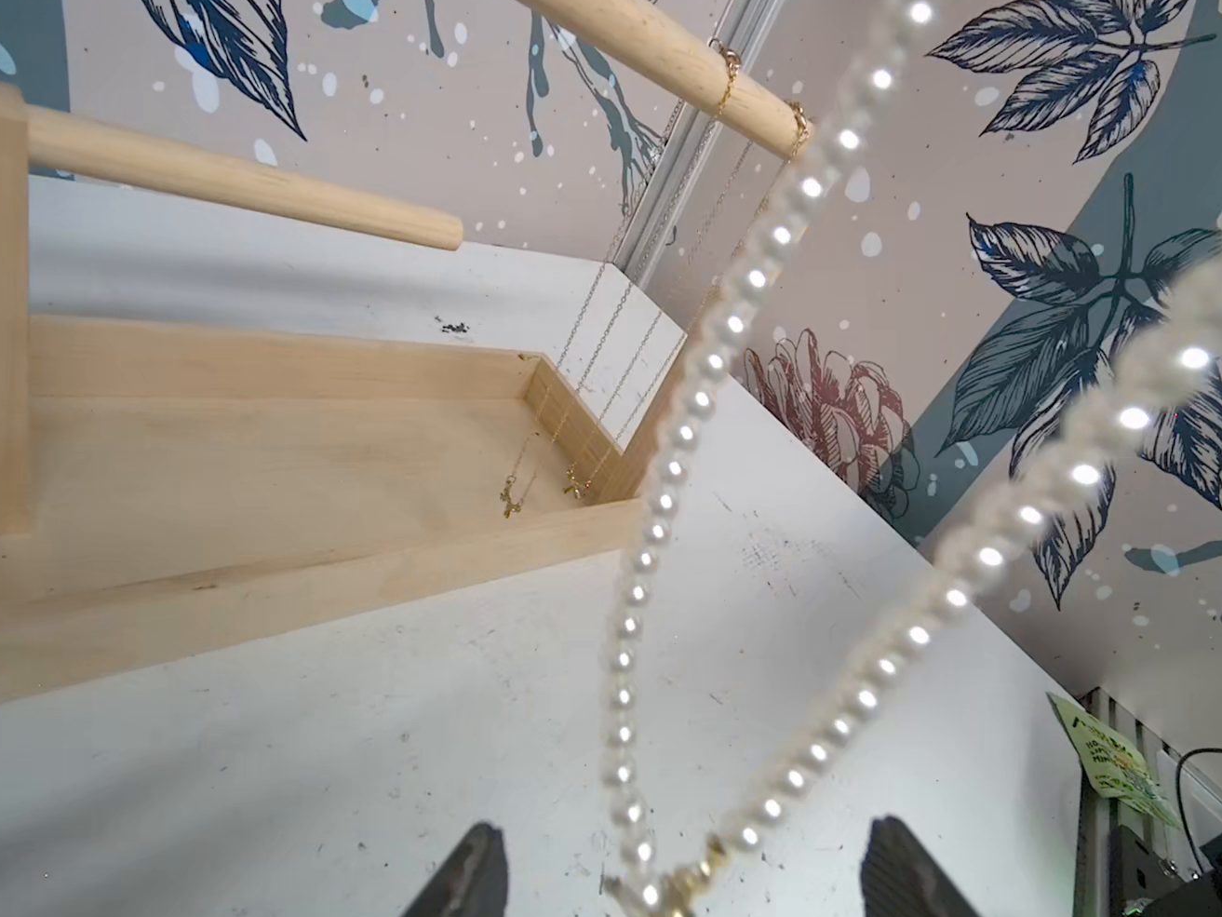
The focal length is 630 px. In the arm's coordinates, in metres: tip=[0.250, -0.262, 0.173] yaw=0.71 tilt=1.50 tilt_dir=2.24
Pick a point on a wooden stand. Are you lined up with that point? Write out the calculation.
Wooden stand: pixel (199, 489)
Going straight down, the gripper lands: below the image
Offset right in the image ≈ -0.165 m
Offset up in the image ≈ 0.188 m
Image right, in the arm's axes = (cos(yaw), sin(yaw)) = (cos(0.71), sin(0.71)) = (0.758, 0.652)
Image up, in the arm's axes = (-sin(yaw), cos(yaw)) = (-0.652, 0.758)
Move = offset right × image right + offset up × image up = -0.165 × (0.758, 0.652) + 0.188 × (-0.652, 0.758) = (-0.248, 0.035) m
Target = tip + move = (0.250, -0.262) + (-0.248, 0.035) = (0.002, -0.227) m
Length of the move = √((-0.248)² + 0.035²) = 0.250 m
Lined up (within 0.02 m)? 0.250 ≥ 0.02, so no
